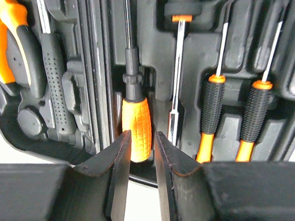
The approach depth from the fingertips to the tool case seen at column 193, row 50 is about 30 millimetres.
Straight-line range from the fingertips to the orange driver handle seen at column 137, row 129: 7 millimetres.
The distance separating the orange-handled driver seen at column 136, row 118 from the fingertips is 14 millimetres.
From the hand's current position, the tool case seen at column 193, row 50 is to the right.
